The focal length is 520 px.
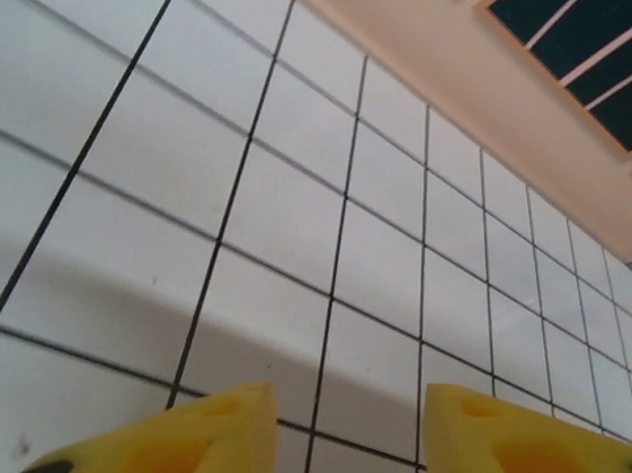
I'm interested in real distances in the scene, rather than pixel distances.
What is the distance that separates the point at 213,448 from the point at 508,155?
2.260ft

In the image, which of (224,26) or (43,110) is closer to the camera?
(43,110)

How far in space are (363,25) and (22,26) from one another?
354mm

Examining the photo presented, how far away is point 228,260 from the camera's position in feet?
1.170

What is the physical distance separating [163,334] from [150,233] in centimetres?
6.4

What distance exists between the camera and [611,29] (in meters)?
0.537

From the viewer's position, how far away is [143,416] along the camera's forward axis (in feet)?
0.938

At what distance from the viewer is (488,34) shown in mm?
564

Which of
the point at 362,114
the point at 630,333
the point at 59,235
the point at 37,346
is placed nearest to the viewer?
the point at 37,346

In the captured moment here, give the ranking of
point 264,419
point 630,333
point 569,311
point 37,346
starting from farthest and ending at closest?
point 630,333 > point 569,311 > point 37,346 > point 264,419

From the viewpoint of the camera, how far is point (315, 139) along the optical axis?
459 mm

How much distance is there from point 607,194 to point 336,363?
57.5 centimetres

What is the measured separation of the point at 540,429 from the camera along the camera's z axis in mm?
72

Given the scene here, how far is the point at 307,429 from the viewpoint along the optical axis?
0.345 m

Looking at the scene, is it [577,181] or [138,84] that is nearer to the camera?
[138,84]

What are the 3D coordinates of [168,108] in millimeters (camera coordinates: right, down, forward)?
(-105, -92, 373)

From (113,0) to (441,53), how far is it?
0.365 m

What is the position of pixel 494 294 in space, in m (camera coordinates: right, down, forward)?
(0.191, 0.061, 0.545)

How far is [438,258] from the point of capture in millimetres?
506

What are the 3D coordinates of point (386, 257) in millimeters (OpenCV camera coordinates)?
(62, 18, 457)

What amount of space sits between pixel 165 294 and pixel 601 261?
0.685m

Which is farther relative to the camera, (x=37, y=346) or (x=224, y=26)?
(x=224, y=26)

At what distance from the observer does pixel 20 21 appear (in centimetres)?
32.6
